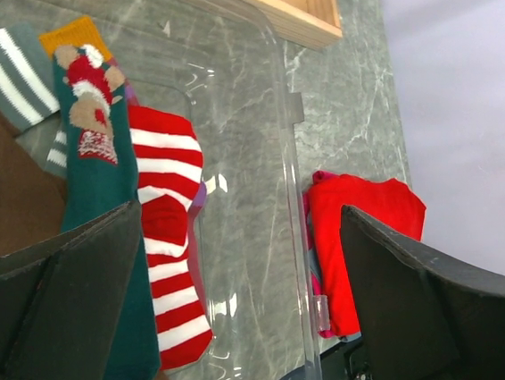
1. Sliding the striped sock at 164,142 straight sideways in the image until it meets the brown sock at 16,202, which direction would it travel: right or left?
Left
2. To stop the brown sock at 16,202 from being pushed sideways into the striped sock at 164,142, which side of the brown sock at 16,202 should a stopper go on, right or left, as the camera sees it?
Right
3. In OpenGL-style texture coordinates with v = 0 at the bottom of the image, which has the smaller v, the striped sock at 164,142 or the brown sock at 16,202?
The brown sock
